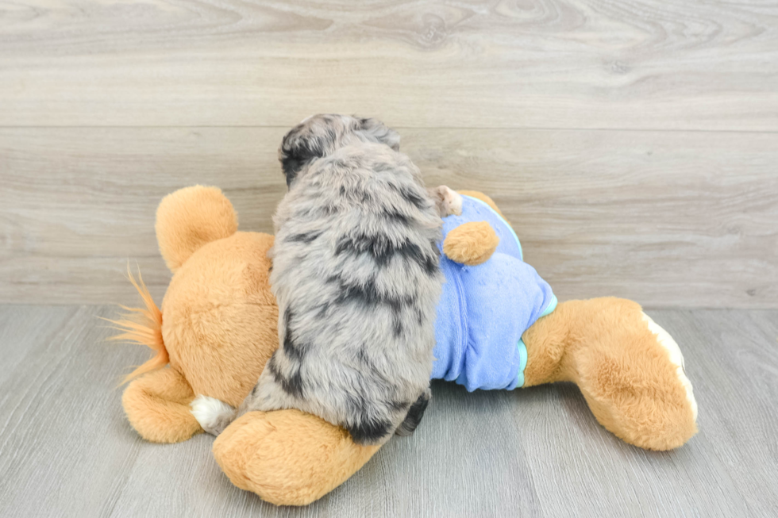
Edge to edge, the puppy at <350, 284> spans 11.7 cm.
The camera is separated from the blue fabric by 53.0 cm.
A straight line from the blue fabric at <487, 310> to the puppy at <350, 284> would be 12.8 cm long.
